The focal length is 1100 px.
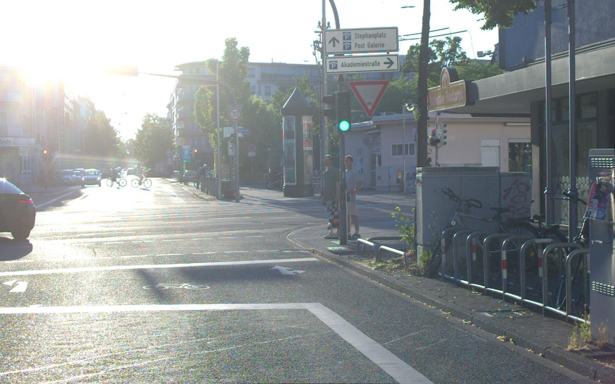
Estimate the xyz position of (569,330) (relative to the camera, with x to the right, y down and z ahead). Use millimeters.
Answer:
(2467, 1318, 10252)

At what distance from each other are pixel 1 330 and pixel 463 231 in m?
6.34

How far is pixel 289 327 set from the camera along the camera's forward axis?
10.9 meters

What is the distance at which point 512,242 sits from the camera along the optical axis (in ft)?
43.0

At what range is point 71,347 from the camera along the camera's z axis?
9.62m

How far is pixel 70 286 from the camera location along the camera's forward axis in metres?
14.7

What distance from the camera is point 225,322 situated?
11.2 m

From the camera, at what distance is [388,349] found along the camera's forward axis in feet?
31.4

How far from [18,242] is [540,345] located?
1663 centimetres

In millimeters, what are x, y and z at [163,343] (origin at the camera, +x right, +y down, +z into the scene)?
(-1259, 1375, 9753)

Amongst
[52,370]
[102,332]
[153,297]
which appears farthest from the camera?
[153,297]

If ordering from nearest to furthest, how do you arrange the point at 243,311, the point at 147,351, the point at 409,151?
the point at 147,351 < the point at 243,311 < the point at 409,151

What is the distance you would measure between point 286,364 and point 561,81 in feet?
36.4

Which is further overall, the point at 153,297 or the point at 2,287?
the point at 2,287

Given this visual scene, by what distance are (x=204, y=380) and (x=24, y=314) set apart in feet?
14.4

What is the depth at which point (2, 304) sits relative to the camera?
12733 millimetres

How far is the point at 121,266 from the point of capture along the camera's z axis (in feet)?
57.7

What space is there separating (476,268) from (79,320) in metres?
4.76

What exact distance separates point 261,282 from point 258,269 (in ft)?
6.54

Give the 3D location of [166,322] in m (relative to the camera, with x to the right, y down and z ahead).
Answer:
(-1.42, 1.36, 11.22)

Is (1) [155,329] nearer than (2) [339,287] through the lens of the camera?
Yes

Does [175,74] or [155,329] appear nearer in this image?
[155,329]

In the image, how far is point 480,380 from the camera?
8168 mm
